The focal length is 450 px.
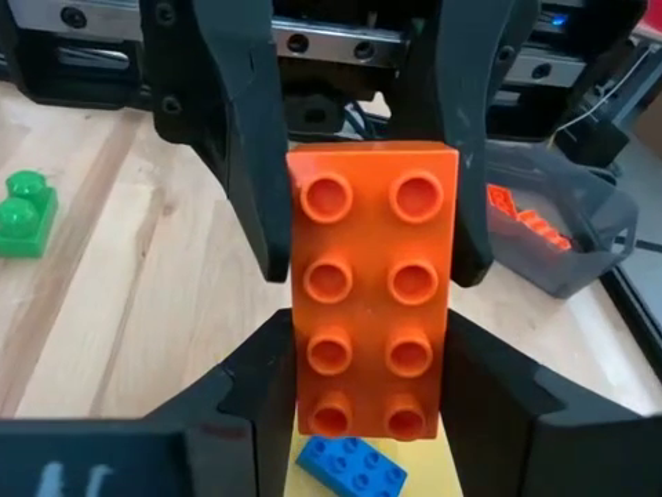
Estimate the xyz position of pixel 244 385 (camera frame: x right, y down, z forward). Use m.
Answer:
(-0.013, 0.021, 0.067)

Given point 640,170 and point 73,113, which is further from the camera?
point 640,170

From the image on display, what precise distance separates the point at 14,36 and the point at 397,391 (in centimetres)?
13.3

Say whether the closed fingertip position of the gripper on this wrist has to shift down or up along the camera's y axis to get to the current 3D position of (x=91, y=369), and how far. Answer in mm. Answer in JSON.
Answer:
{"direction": "down", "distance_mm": 60}

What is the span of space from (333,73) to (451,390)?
0.341ft

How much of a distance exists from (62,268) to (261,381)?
324 millimetres

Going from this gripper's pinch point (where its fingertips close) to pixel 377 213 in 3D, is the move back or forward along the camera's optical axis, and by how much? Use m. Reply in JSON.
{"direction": "back", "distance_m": 0.025}

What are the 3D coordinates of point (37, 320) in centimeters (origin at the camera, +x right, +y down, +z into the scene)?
(-20.1, 5.0, 29.6)

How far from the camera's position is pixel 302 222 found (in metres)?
0.085

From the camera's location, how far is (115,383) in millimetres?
284

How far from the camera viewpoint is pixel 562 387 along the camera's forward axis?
0.067 metres

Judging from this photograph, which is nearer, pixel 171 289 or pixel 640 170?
pixel 171 289

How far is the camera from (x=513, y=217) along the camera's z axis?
17.95 inches

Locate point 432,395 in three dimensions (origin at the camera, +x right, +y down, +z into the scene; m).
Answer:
(0.021, 0.031, 0.094)

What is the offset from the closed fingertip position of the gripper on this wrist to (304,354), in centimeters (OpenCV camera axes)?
(-1.2, 0.3, -1.7)

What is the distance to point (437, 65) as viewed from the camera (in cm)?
11.0

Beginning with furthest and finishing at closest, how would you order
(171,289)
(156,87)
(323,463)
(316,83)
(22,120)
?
1. (22,120)
2. (171,289)
3. (323,463)
4. (316,83)
5. (156,87)

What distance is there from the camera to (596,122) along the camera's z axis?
260.5 centimetres

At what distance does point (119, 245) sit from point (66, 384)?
0.122 meters

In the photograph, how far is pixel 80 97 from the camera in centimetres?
13.8

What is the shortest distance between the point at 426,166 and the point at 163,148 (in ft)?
1.408

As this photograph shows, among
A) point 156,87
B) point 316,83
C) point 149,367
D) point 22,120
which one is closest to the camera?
point 156,87

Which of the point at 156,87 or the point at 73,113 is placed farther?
the point at 73,113

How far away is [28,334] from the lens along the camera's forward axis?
288mm

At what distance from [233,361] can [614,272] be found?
542mm

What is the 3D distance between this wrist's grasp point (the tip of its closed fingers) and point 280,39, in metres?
0.083

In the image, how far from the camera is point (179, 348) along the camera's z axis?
1.029 ft
